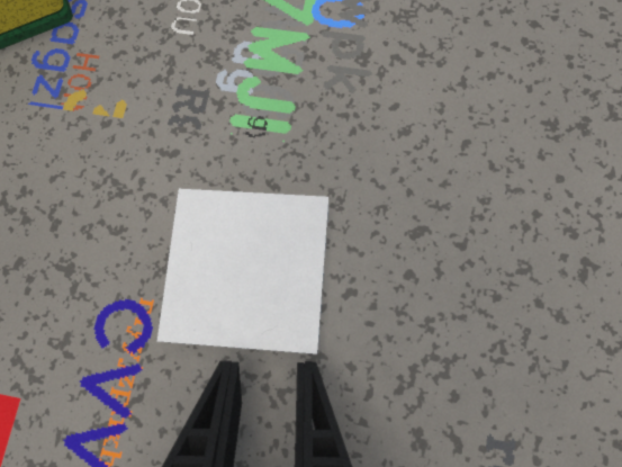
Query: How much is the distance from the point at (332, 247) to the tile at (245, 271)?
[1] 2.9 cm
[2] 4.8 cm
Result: [1] 2.9 cm
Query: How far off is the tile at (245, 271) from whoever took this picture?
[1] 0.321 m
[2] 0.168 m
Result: [2] 0.168 m
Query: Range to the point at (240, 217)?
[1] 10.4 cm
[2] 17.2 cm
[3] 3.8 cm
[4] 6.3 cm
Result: [2] 17.2 cm
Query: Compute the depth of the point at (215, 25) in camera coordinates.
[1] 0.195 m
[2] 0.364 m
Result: [1] 0.195 m
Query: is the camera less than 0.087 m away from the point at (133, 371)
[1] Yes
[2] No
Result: [2] No
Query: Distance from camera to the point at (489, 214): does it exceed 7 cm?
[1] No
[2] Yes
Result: [2] Yes
